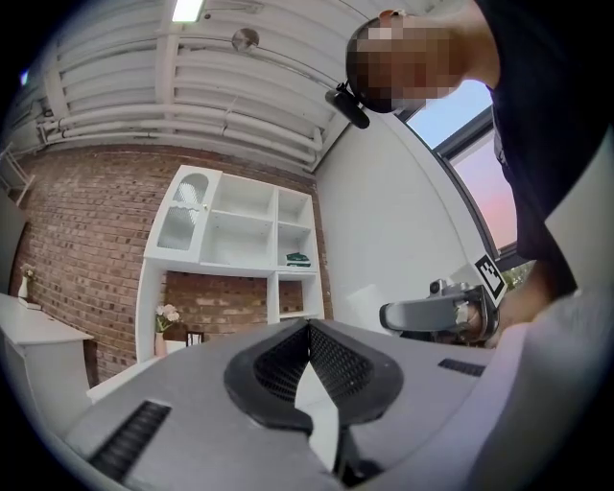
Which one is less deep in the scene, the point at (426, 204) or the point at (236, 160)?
the point at (426, 204)

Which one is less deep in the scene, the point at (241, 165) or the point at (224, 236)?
the point at (224, 236)

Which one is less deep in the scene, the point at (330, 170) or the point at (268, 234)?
the point at (268, 234)

